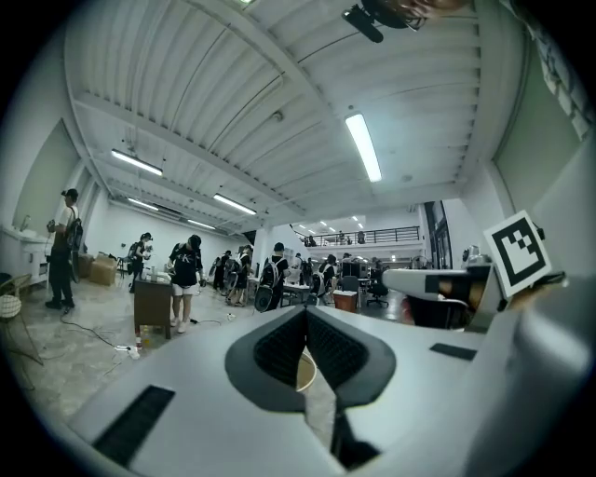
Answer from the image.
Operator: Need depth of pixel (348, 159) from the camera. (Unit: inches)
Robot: 79.9 in
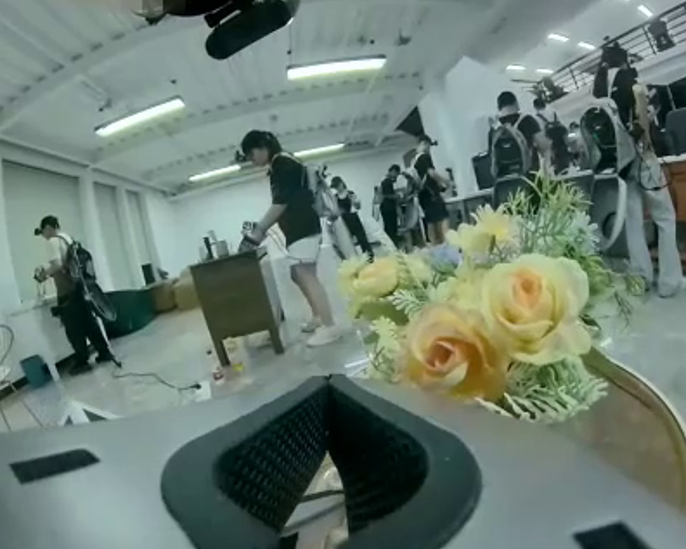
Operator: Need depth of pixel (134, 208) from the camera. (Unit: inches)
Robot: 150.8 in
